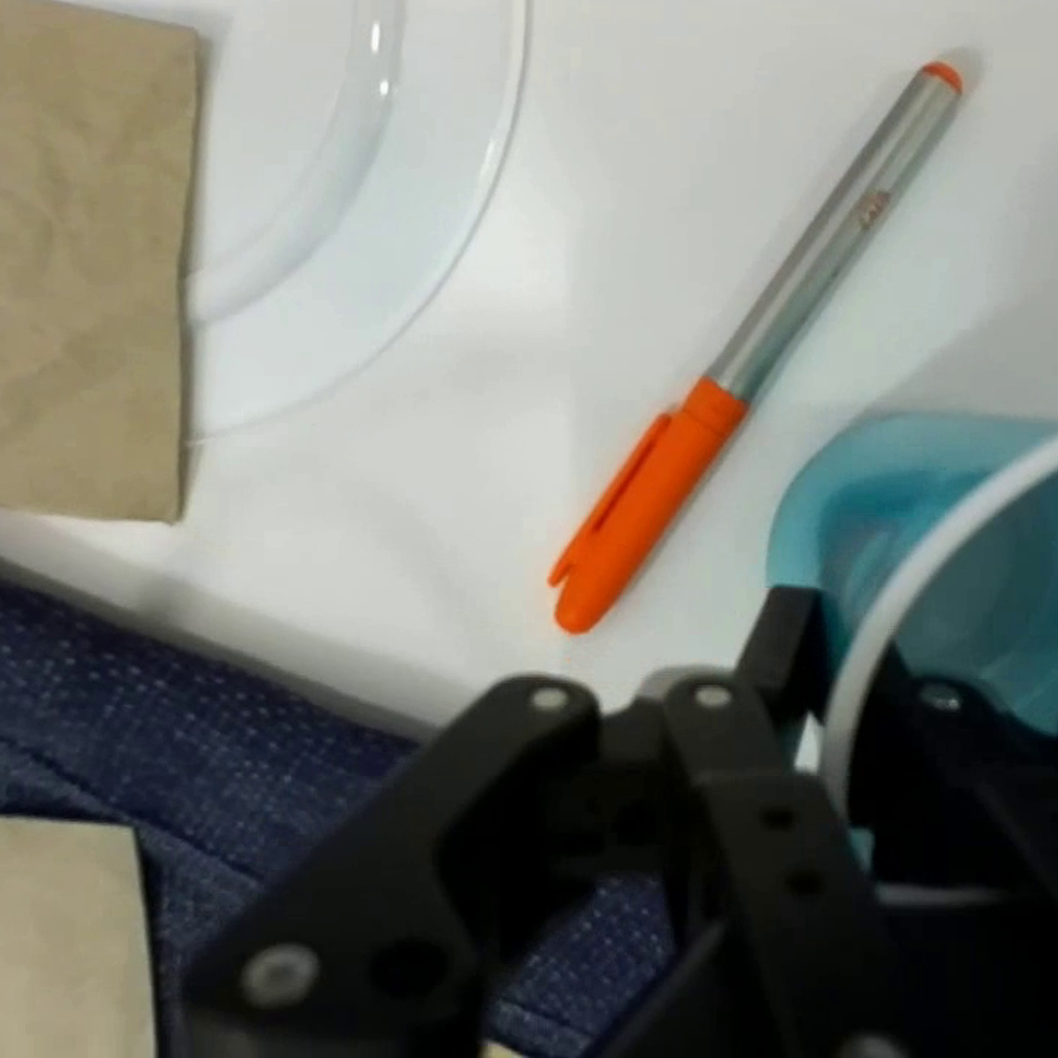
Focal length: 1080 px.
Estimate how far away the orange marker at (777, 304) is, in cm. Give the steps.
Real size ≈ 13.9 cm
Opposite edges: (558, 621), (945, 64)
Size in the image = √((945 - 558)² + (621 - 64)²) = 678 px
Distance from the camera = focal length · real size / size in the image = 1080 · 13.9 / 678 = 22.1 cm
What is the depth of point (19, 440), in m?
0.24
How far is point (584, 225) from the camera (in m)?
0.23
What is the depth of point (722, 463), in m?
0.24
